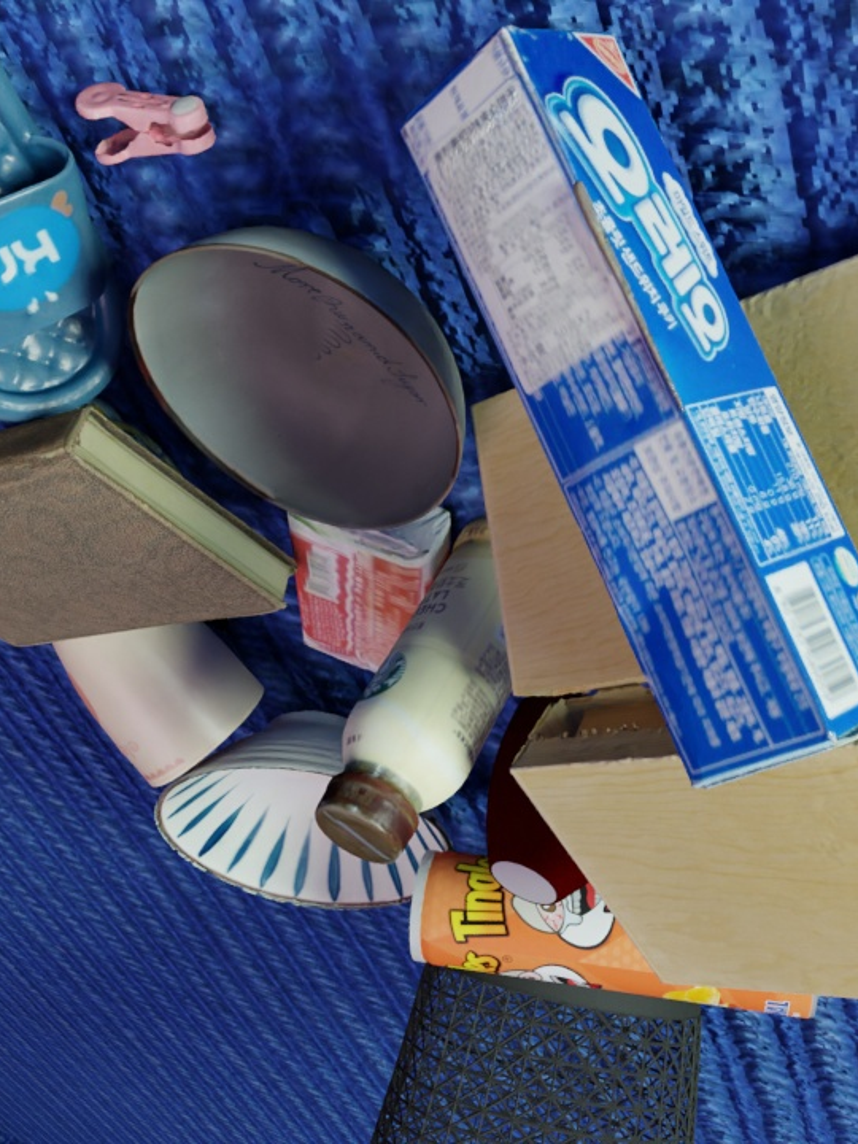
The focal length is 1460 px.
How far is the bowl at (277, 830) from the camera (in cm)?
86.6
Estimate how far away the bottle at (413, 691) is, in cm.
63.0
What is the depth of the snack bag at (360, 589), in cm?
71.5
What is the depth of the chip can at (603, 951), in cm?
78.3
